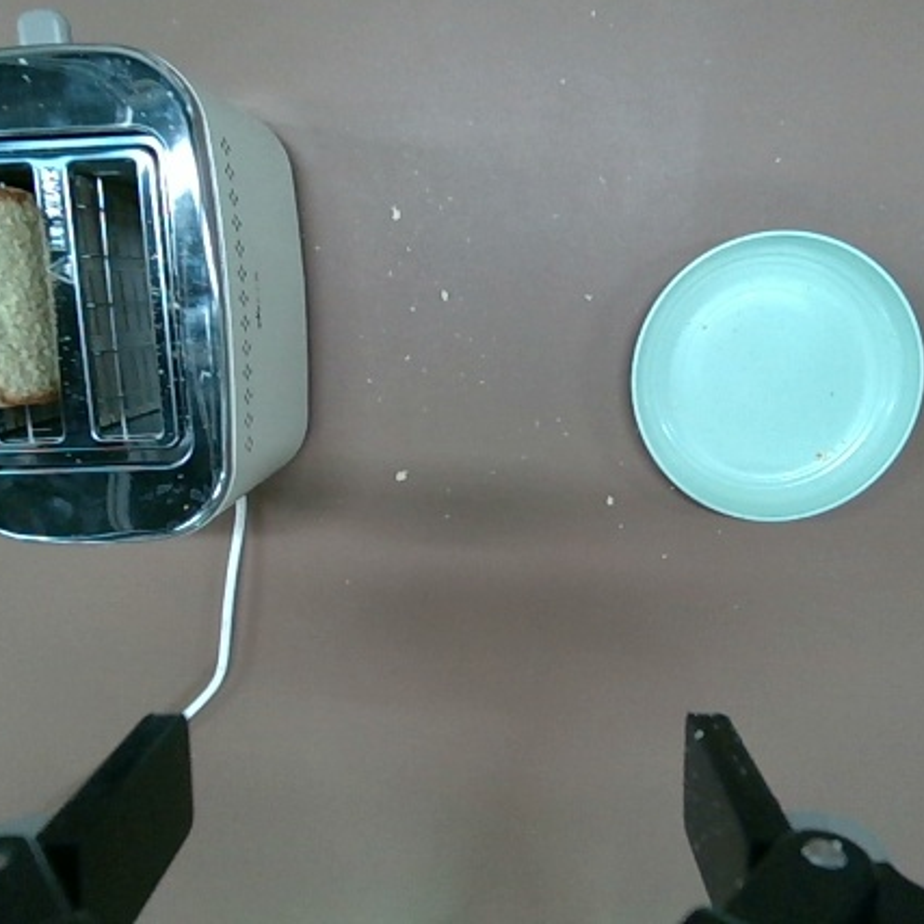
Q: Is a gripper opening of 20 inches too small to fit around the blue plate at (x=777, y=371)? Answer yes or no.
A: no
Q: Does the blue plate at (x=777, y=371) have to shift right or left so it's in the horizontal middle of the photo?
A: left
